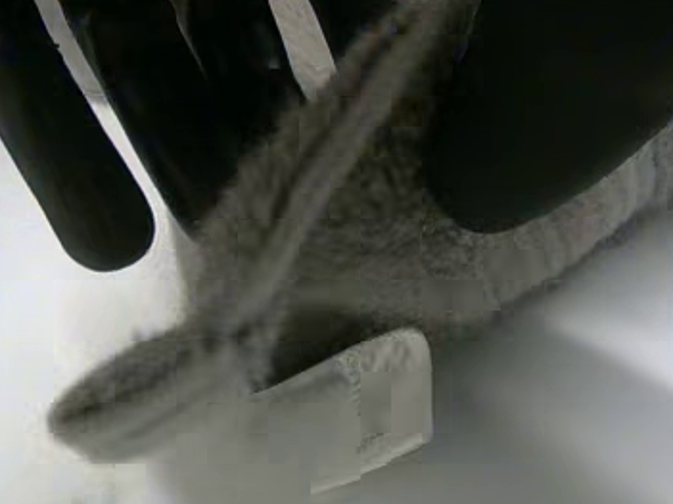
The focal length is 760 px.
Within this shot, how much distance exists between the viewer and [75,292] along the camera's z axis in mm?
245

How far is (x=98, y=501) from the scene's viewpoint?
177 millimetres

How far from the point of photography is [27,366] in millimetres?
227

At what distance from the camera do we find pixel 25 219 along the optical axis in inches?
11.73

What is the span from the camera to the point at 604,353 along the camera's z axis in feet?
0.530

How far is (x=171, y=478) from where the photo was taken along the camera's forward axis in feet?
0.570

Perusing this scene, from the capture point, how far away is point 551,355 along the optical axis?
165 mm

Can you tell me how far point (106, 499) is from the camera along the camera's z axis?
0.579ft

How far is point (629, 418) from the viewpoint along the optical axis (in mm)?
151
